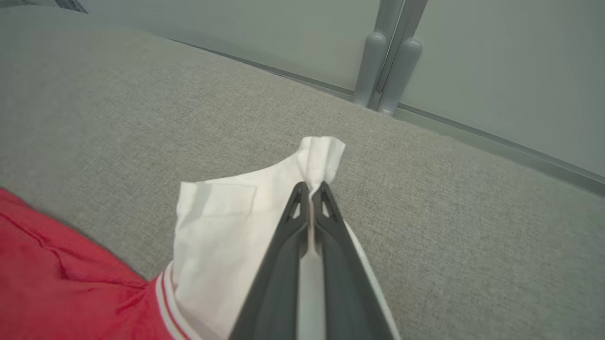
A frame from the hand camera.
**Question:** Is it the case that point 473,319 is closer to the camera than point 51,178?
1) Yes
2) No
**Answer:** 1

**Question:** I need to know: is point 246,72 over 10 cm from the camera?
1) Yes
2) No
**Answer:** 1

**Question:** closer to camera: point 38,199 or point 416,297?
1) point 416,297
2) point 38,199
**Answer:** 1

**Question:** Tell me how far into the scene point 445,301 sits, measured from the camera.
1) 6.2 cm
2) 12.7 cm
3) 26.3 cm
4) 3.0 cm
**Answer:** 2

